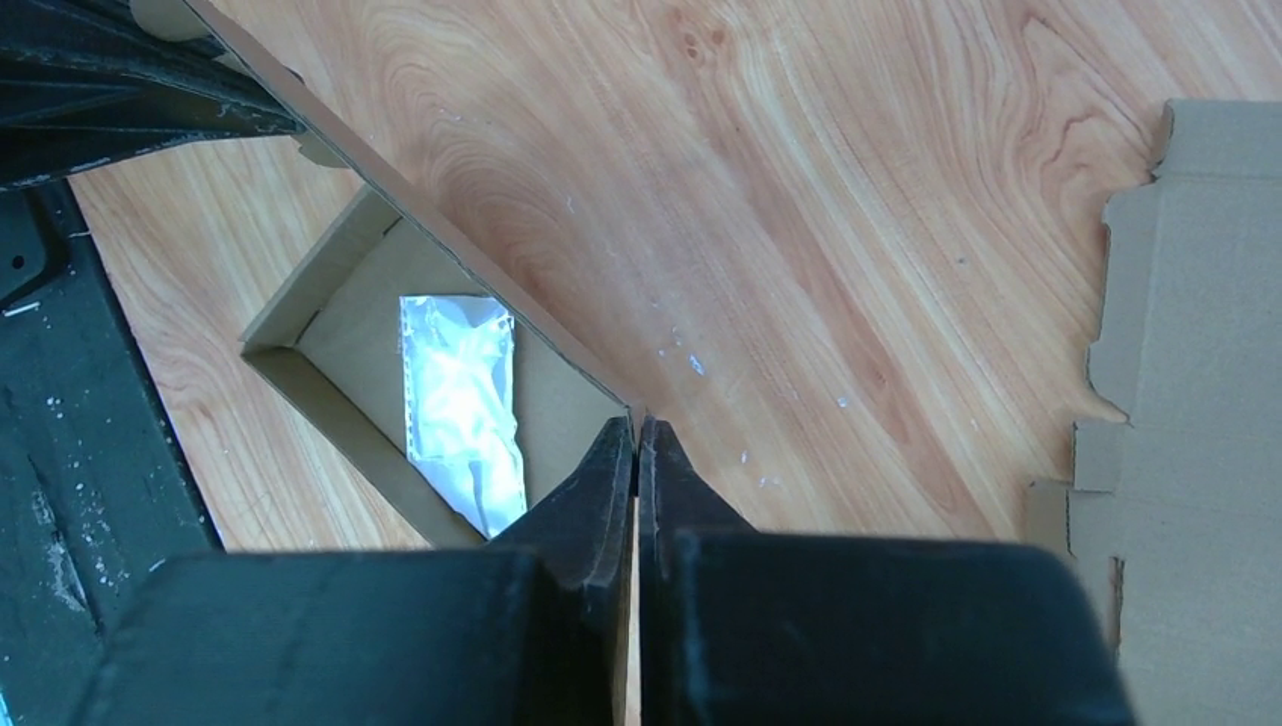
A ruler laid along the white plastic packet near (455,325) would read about 3.4in.
